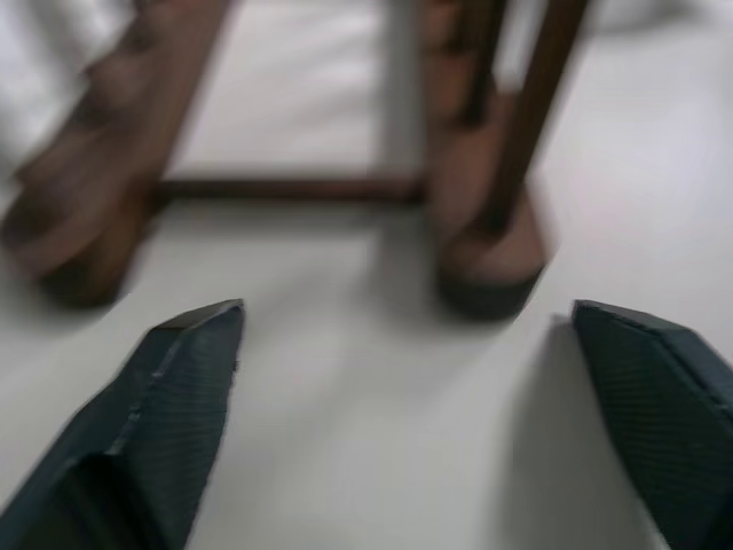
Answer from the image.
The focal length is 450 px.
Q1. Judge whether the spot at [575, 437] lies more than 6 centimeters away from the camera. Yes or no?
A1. yes

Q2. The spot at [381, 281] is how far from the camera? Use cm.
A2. about 11.0 centimeters

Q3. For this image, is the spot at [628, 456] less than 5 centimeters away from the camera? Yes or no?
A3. no

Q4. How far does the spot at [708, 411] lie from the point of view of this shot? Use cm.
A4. about 6.1 centimeters

